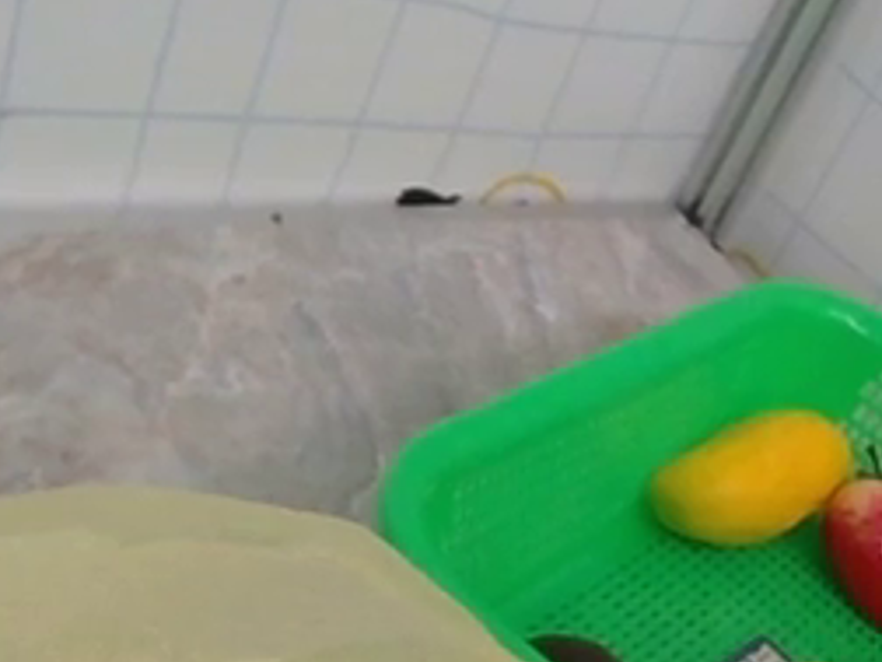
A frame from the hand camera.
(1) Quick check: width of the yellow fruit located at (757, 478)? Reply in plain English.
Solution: Close to 0.054 m.
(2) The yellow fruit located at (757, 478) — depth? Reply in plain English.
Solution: Depth: 0.630 m.
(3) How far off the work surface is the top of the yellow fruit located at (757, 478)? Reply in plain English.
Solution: Its top is 0.058 m up.
